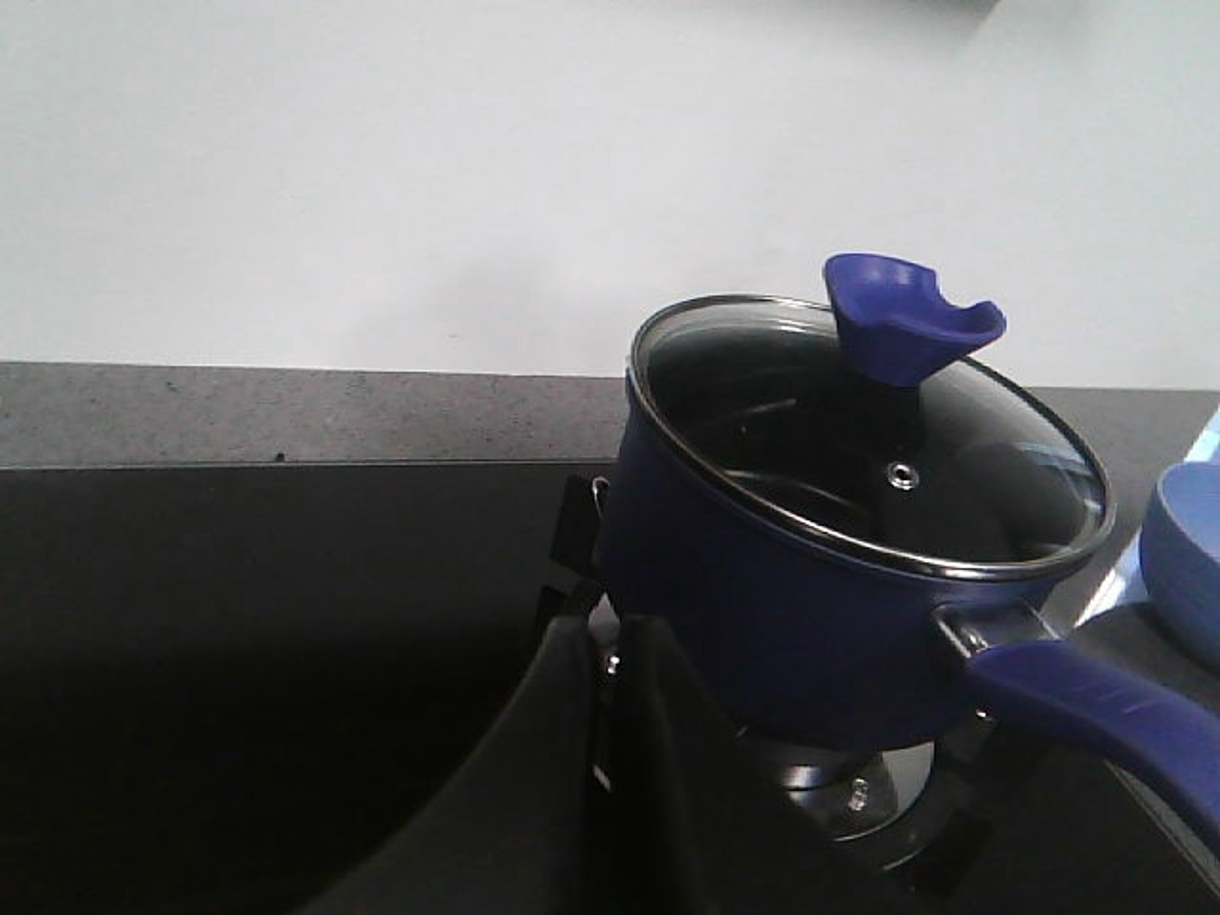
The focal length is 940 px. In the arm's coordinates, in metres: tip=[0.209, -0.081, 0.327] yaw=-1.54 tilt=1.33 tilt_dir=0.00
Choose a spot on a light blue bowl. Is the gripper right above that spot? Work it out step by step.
Light blue bowl: at (1179, 542)
Spot straight below the gripper: below the image
Error right in the image: about 0.317 m
Error up in the image: about 0.273 m
Image right, in the arm's axes = (cos(yaw), sin(yaw)) = (cos(-1.54), sin(-1.54)) = (0.031, -1.000)
Image up, in the arm's axes = (-sin(yaw), cos(yaw)) = (1.000, 0.031)
Move = error right * image right + error up * image up = 0.317 * (0.031, -1.000) + 0.273 * (1.000, 0.031) = (0.283, -0.309) m
Goal = tip + move = (0.209, -0.081) + (0.283, -0.309) = (0.492, -0.390) m
Length of the move = sqrt(0.283^2 + (-0.309)^2) = 0.419 m
Lined up (within 0.02 m)? 0.419 >= 0.02, so no
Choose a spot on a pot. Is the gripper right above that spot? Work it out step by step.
Pot: at (835, 572)
Spot straight below the gripper: below the image
Error right in the image: about 0.082 m
Error up in the image: about 0.121 m
Image right, in the arm's axes = (cos(yaw), sin(yaw)) = (cos(-1.54), sin(-1.54)) = (0.031, -1.000)
Image up, in the arm's axes = (-sin(yaw), cos(yaw)) = (1.000, 0.031)
Move = error right * image right + error up * image up = 0.082 * (0.031, -1.000) + 0.121 * (1.000, 0.031) = (0.124, -0.078) m
Goal = tip + move = (0.209, -0.081) + (0.124, -0.078) = (0.333, -0.159) m
Length of the move = sqrt(0.124^2 + (-0.078)^2) = 0.146 m
Lined up (within 0.02 m)? 0.146 >= 0.02, so no
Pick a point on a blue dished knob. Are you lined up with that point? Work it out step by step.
Blue dished knob: at (900, 332)
Spot straight below the gripper: below the image
Error right in the image: about 0.094 m
Error up in the image: about 0.172 m
Image right, in the arm's axes = (cos(yaw), sin(yaw)) = (cos(-1.54), sin(-1.54)) = (0.031, -1.000)
Image up, in the arm's axes = (-sin(yaw), cos(yaw)) = (1.000, 0.031)
Move = error right * image right + error up * image up = 0.094 * (0.031, -1.000) + 0.172 * (1.000, 0.031) = (0.175, -0.089) m
Goal = tip + move = (0.209, -0.081) + (0.175, -0.089) = (0.384, -0.170) m
Length of the move = sqrt(0.175^2 + (-0.089)^2) = 0.196 m
Lined up (within 0.02 m)? 0.196 >= 0.02, so no
